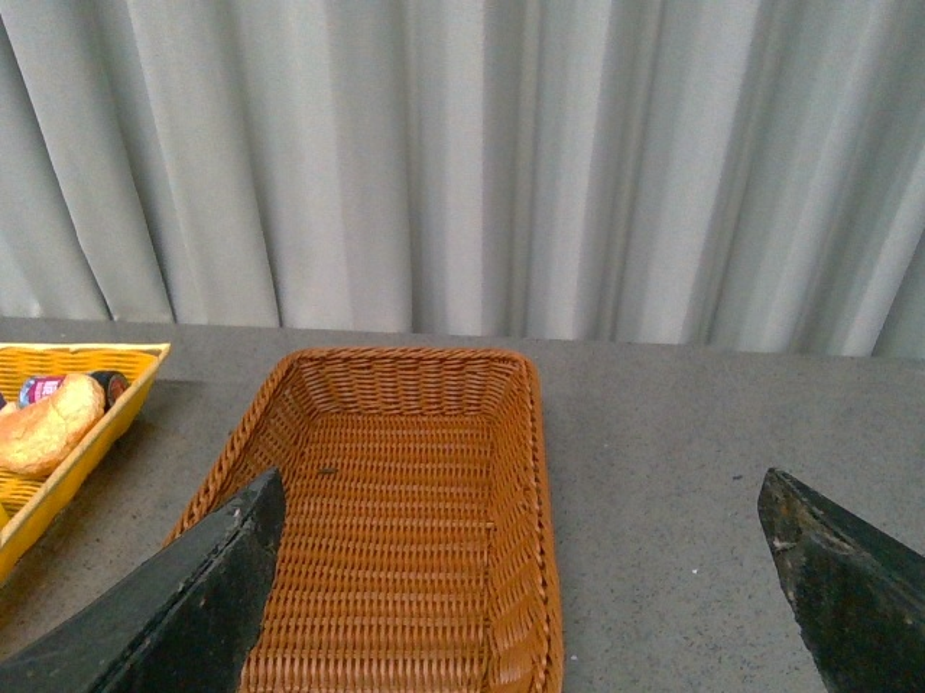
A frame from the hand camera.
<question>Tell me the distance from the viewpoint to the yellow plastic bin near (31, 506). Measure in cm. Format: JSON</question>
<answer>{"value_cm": 40.3}</answer>
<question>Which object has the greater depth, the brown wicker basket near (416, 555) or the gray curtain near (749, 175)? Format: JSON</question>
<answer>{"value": "gray curtain"}</answer>
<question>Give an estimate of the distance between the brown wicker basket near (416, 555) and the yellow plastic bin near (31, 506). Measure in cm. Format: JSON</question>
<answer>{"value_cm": 27.5}</answer>
